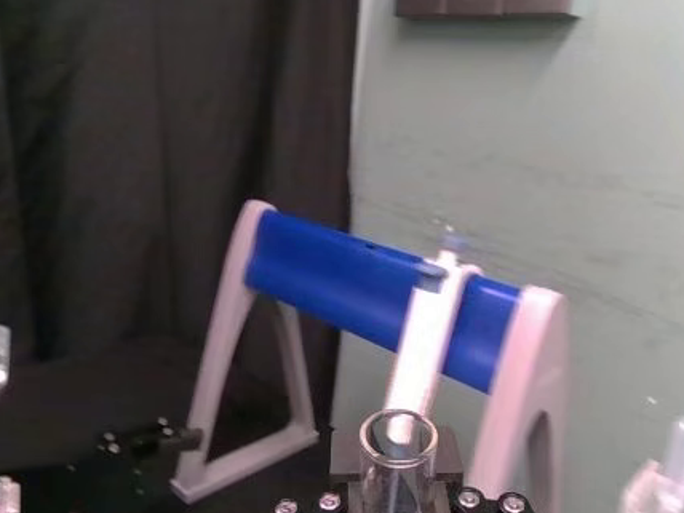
[request] Roughly how much farther back than the surface at column 205, row 411 is the surface at column 672, row 341 in inches? No need to be exact.
[reply] roughly 6 inches
[request] Given the surface at column 481, row 382 and the surface at column 644, row 331, return the one farther from the camera.
[reply] the surface at column 644, row 331
[request] Tell me the distance between the camera and the surface at column 481, row 154. (in inches) No need to be exact.
[reply] roughly 34 inches
